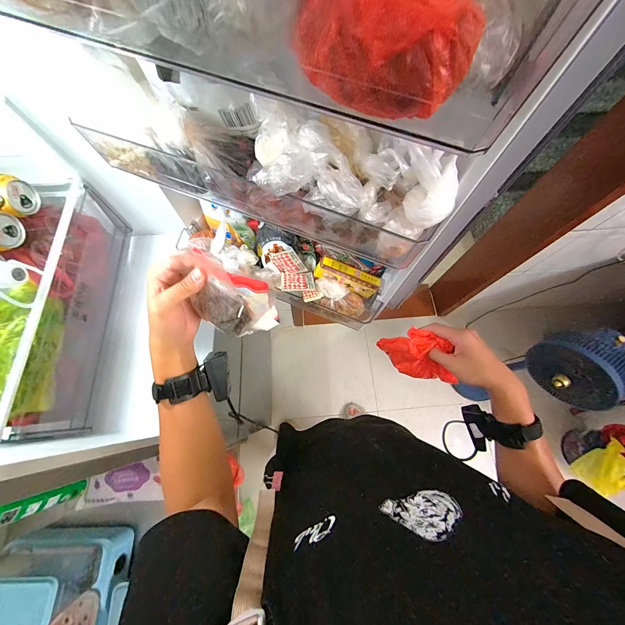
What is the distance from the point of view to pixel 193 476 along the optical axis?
360 millimetres

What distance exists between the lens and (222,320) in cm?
33.8

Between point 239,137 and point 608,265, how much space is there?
202.2 centimetres

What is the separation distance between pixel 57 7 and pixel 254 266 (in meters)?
0.391

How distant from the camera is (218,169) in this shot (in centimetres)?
29.4

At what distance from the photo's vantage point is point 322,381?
1.757m

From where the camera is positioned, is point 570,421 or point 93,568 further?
point 570,421

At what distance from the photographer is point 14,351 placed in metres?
0.410

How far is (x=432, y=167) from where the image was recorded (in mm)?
214

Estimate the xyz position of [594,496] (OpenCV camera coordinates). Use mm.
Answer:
(358, 234, 340)

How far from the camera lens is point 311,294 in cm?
52.0

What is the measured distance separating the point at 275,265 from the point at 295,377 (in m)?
1.319

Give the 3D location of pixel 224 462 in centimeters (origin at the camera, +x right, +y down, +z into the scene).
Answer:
(-13.1, 22.3, 39.7)

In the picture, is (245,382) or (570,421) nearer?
(245,382)

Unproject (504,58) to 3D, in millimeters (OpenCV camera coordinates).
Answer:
(108, -143, 151)

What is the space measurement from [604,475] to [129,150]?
2357 millimetres

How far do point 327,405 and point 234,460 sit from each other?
0.620 meters

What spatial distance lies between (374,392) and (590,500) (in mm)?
1437

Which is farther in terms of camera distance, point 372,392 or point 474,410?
point 372,392

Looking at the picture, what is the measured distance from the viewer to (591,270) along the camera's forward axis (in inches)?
58.05

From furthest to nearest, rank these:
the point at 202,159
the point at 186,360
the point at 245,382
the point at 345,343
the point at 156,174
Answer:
the point at 345,343
the point at 245,382
the point at 186,360
the point at 156,174
the point at 202,159

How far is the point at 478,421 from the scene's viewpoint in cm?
44.5

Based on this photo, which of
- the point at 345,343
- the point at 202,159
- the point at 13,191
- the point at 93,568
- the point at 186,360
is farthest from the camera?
the point at 345,343
